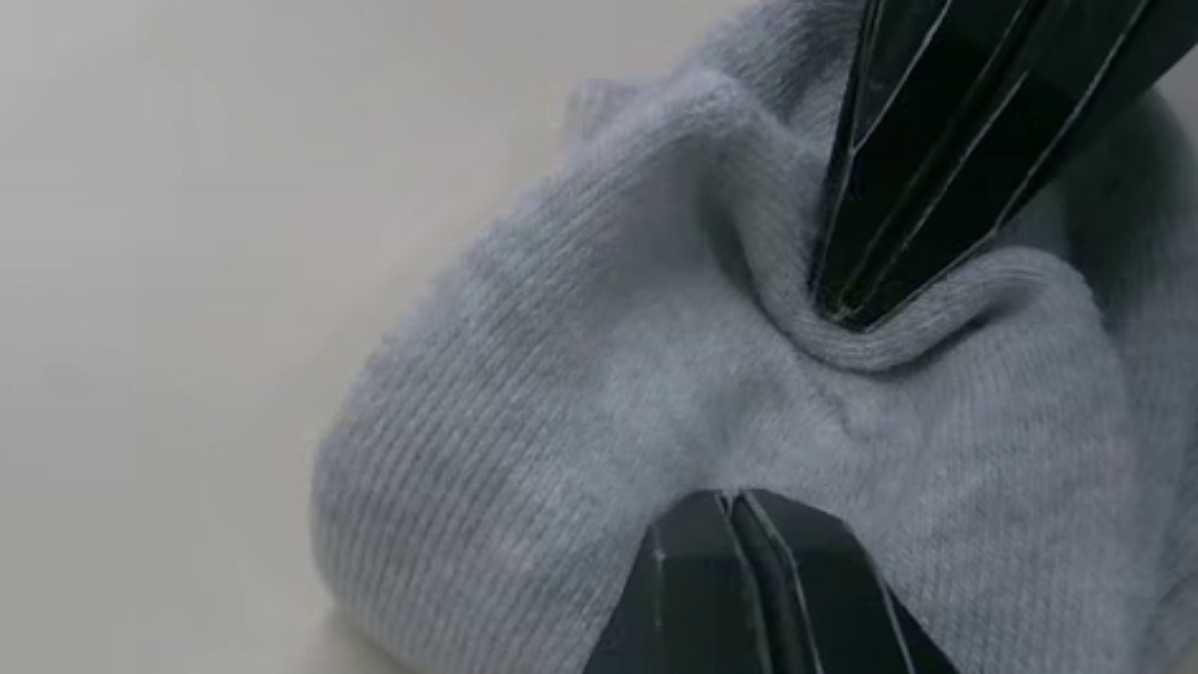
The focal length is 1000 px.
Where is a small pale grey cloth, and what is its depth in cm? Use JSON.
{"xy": [1059, 444], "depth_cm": 9.5}
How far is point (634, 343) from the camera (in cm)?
10.3
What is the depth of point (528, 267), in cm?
9.5
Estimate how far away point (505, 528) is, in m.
0.088
